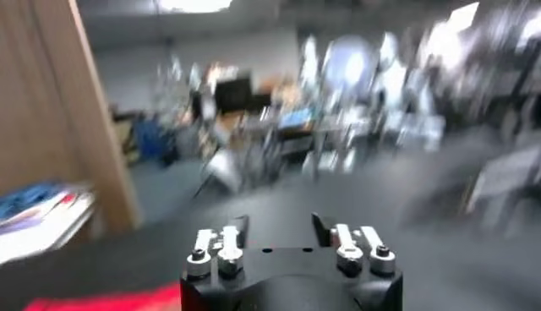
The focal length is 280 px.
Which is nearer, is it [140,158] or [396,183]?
[396,183]

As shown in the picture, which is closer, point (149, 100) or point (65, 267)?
point (65, 267)

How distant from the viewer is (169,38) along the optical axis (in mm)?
6912

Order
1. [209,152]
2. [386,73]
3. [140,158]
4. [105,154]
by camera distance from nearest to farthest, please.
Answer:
[105,154] → [386,73] → [209,152] → [140,158]

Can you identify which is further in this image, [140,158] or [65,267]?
[140,158]

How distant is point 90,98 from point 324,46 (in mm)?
6928

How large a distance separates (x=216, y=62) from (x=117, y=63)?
2.397 m

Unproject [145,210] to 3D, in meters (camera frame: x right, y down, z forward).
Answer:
(-1.464, 0.626, 3.243)

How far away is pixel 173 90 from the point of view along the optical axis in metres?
7.152

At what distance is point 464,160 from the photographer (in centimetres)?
67.9

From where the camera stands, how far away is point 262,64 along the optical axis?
7481 millimetres

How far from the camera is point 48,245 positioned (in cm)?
62.8

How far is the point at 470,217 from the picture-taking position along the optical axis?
1.368 ft

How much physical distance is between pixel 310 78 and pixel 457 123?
1.558 metres

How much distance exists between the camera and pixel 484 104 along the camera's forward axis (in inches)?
111.34

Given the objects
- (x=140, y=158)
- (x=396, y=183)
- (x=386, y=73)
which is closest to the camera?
(x=396, y=183)

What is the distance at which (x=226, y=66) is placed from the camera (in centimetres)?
731.7

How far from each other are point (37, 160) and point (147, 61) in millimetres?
6594

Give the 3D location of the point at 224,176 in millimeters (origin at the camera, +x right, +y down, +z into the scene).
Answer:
(-532, 226, 3199)

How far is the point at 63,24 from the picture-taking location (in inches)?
35.41

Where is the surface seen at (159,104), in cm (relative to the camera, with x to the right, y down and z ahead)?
(-286.8, -133.9, 713.3)

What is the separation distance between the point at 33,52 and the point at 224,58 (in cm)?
652.8

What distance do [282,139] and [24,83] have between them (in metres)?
3.293
